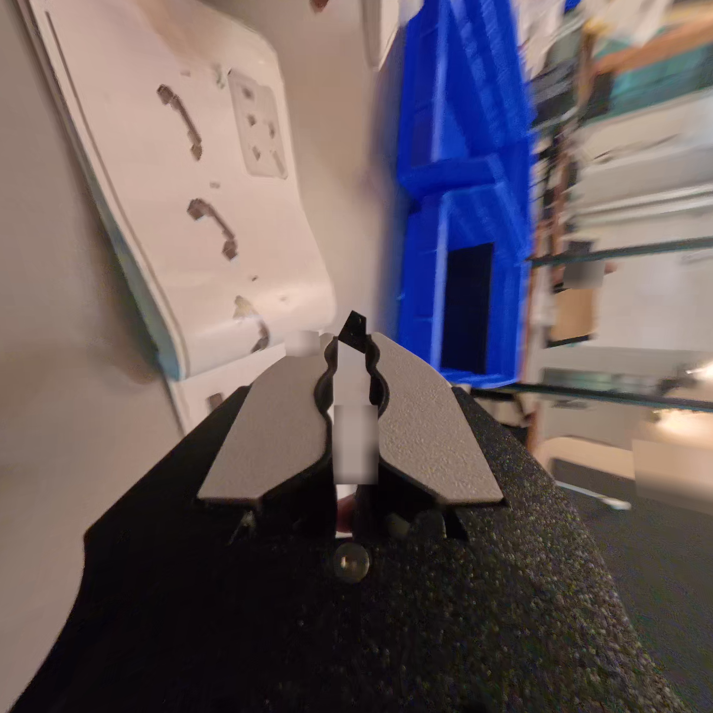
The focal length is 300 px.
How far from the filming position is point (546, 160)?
2.219 m

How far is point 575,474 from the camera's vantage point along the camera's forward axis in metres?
0.417

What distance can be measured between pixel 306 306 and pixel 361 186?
0.516ft

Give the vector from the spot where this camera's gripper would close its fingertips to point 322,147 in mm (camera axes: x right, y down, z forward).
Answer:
(-27, -165, 105)

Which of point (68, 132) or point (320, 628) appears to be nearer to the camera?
point (320, 628)

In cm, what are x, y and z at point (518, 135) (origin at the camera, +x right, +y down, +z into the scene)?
(27.0, -36.9, 49.9)

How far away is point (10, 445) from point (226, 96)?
0.209 meters

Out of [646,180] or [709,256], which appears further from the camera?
[646,180]

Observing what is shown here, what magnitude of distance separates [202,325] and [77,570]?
0.421 feet

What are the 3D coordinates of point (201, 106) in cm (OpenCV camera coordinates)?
(-8.6, -13.9, 16.7)

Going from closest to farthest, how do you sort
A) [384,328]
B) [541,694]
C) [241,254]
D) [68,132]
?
[541,694], [68,132], [241,254], [384,328]

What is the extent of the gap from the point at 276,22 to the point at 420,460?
0.964 feet

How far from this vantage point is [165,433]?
16.7 cm

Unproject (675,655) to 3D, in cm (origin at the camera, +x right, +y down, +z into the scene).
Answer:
(35.0, 32.8, 32.8)

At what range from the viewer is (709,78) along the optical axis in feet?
12.863

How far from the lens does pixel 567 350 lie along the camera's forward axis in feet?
14.655

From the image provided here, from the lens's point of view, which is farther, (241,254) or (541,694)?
(241,254)

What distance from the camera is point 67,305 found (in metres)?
0.131

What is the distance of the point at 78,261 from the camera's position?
0.435 feet

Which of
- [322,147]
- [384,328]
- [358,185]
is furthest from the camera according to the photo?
[384,328]

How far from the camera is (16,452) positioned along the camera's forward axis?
0.401ft

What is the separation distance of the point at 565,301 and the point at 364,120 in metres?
1.988

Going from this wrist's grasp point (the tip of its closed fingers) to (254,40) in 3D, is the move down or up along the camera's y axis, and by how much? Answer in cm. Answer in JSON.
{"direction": "up", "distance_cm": 19.4}

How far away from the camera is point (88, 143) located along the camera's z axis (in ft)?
0.425

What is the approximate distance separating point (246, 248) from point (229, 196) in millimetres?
32

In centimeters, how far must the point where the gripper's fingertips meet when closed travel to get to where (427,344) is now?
19.7

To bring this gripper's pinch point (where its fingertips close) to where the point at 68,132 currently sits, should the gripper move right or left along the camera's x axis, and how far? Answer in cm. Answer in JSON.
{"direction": "left", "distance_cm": 12.1}
